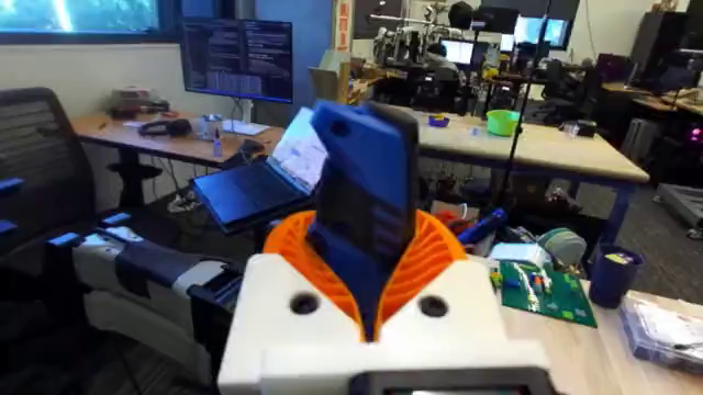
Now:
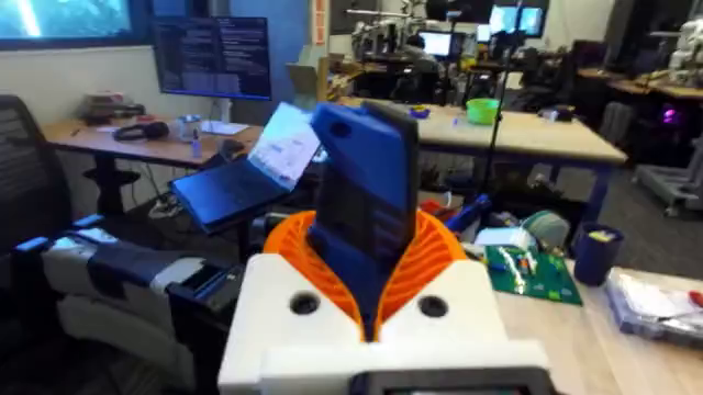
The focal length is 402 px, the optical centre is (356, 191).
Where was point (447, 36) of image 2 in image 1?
[470, 45]
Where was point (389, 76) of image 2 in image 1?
[410, 83]
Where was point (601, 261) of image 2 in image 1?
[617, 284]
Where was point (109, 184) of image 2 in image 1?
[131, 178]
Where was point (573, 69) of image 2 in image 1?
[598, 83]
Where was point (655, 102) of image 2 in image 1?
[682, 120]
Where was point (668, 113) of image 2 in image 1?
[695, 132]
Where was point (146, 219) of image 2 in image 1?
[165, 213]
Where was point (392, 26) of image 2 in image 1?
[415, 33]
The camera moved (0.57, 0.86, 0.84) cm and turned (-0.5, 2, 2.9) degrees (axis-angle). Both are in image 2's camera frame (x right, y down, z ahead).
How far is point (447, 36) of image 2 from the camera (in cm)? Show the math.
In image 1: (470, 45)
Lens distortion: small
With the camera's turn undone = (470, 45) rotated by (0.5, -2, -2.9) degrees = (448, 37)
Parallax in x = 448 - 447 = 1 px, too small to triangulate
Depth by eye ≈ 490.0 cm
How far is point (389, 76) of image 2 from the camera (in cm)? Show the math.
In image 1: (410, 83)
Lens distortion: small
With the camera's turn undone = (410, 83) rotated by (0.5, -2, -2.9) degrees = (390, 77)
Parallax in x = 390 - 389 = 1 px, too small to triangulate
Depth by eye ≈ 395.8 cm
